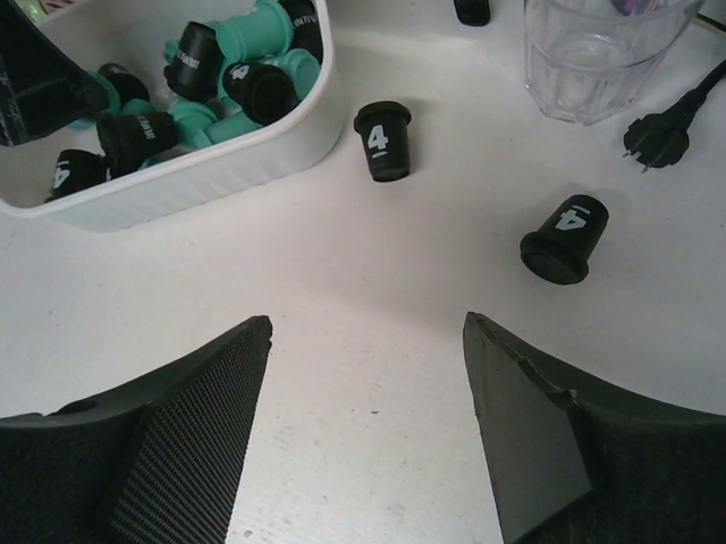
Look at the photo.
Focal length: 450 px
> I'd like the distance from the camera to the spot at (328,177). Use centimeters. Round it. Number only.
30
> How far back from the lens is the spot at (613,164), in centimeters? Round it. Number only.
25
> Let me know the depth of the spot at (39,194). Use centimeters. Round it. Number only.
31
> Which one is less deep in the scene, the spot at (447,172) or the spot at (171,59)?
spot at (447,172)
